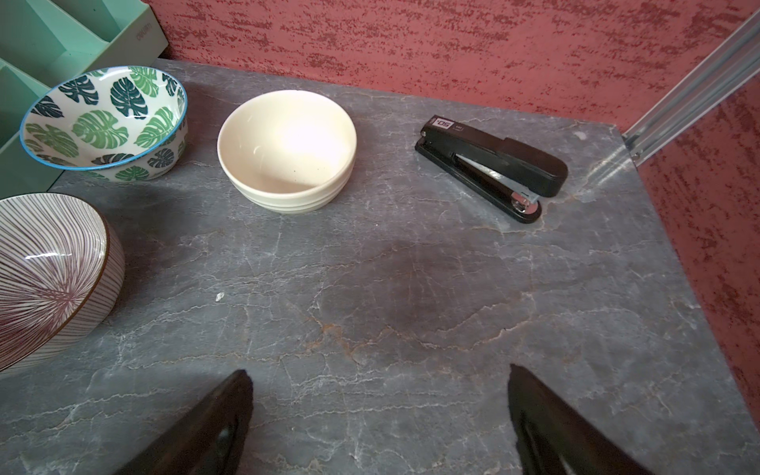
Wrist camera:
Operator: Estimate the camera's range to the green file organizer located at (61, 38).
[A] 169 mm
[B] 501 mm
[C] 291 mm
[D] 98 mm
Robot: C
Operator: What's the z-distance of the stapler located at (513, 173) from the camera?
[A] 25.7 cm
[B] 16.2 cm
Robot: A
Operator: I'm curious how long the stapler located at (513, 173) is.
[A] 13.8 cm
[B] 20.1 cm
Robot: A
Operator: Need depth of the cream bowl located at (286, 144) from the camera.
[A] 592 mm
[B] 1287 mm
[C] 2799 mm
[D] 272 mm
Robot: D
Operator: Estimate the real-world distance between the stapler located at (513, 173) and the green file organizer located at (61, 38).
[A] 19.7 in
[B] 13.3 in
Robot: A
